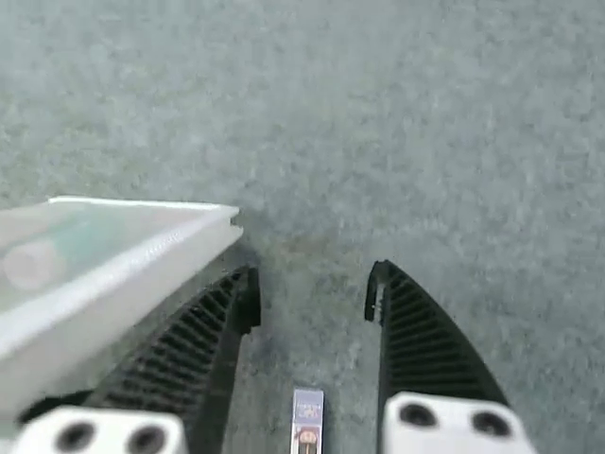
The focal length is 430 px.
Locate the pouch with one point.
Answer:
[105,256]

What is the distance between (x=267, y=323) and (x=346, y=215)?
8.2cm

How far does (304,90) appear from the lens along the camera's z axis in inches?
11.65

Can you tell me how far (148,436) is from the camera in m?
0.073

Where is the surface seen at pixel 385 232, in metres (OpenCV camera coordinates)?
(0.055, 0.006, 0.266)

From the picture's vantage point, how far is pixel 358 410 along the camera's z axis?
9.33 inches

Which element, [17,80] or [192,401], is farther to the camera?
[17,80]

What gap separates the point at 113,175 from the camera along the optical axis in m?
0.273

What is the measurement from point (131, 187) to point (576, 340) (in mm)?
281

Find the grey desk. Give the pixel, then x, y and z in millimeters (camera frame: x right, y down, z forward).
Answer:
(444, 105), at (101, -80, 294)

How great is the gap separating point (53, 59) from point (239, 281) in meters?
0.262

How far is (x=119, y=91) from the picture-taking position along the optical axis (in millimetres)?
292

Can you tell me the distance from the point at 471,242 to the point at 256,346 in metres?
0.144

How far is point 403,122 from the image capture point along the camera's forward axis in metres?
0.289

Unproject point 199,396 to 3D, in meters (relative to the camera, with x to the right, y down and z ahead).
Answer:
(-0.019, 0.035, 0.086)

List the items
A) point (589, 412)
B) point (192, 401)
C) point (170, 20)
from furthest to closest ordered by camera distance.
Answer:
point (170, 20)
point (589, 412)
point (192, 401)

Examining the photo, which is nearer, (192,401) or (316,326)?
(192,401)

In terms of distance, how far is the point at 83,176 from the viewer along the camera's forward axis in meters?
0.272

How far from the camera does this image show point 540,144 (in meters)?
0.286
